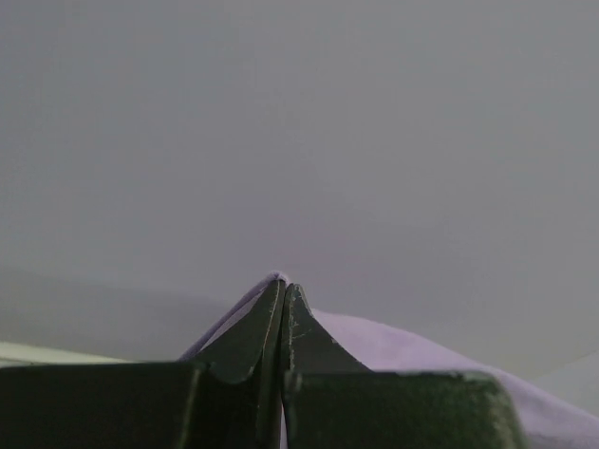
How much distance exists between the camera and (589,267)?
0.521 m

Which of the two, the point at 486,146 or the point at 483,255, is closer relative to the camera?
the point at 486,146

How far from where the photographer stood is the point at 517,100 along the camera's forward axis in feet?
1.044

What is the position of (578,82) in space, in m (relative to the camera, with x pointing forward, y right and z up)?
(0.313, 0.241, 0.123)

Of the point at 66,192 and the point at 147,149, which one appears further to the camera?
the point at 66,192

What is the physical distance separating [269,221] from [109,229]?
156mm

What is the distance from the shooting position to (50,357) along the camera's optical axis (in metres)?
0.498

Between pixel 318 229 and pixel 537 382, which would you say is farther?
pixel 537 382

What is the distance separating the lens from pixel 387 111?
1.021 ft

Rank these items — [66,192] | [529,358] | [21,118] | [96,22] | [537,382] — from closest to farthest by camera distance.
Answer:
[96,22], [21,118], [66,192], [529,358], [537,382]

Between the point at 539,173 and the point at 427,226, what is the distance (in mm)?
125

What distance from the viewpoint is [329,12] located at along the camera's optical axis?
0.254m

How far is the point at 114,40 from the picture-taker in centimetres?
25.1

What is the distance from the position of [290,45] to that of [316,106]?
0.172 feet

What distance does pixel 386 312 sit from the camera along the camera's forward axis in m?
0.539

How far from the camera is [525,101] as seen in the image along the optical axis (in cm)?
32.0

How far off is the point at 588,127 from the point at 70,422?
44.7cm

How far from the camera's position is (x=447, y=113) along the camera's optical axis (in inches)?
12.55

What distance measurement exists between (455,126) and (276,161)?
0.163m

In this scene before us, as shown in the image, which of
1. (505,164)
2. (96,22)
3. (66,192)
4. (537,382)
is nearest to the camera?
(96,22)

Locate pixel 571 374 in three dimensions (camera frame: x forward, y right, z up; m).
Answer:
(0.806, 0.611, -0.336)

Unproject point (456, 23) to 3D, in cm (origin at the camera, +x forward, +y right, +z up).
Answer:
(26.7, 11.4, 14.7)

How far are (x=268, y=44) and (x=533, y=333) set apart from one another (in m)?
0.685
